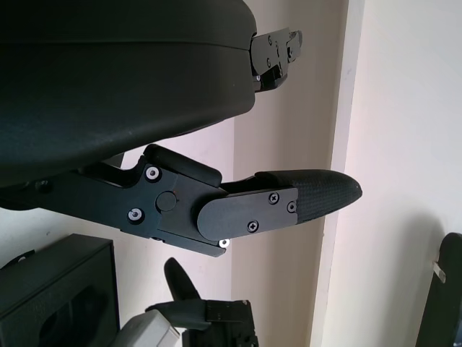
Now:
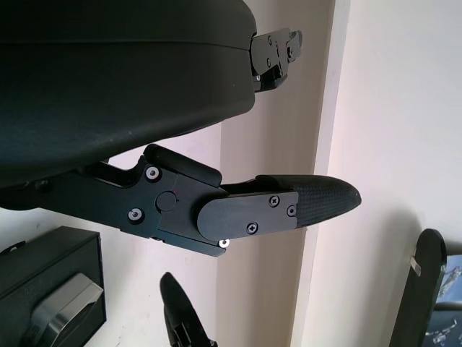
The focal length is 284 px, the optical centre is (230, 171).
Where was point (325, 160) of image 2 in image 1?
[342, 162]
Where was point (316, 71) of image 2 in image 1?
[330, 71]
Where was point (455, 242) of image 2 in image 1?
out of view
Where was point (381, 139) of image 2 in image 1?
[399, 139]
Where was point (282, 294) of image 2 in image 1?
[298, 302]
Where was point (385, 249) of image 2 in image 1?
[405, 254]
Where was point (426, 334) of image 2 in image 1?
[454, 344]
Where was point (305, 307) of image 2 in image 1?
[323, 316]
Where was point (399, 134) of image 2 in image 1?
[418, 134]
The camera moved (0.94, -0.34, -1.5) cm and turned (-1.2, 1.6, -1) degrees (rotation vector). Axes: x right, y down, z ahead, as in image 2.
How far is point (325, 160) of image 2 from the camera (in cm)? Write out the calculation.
In image 1: (342, 162)
Lens distortion: small
Without the rotation = (342, 162) rotated by (1.2, -1.6, 1) degrees = (333, 158)
Shift in x = 333 - 325 = 8 px, too small to triangulate
Depth ~ 53.2 cm
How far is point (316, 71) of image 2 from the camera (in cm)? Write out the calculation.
In image 1: (330, 71)
Lens distortion: small
Without the rotation = (330, 71) rotated by (1.2, -1.6, 1) degrees = (324, 67)
Shift in x = 324 - 316 = 8 px, too small to triangulate
Depth ~ 52.0 cm
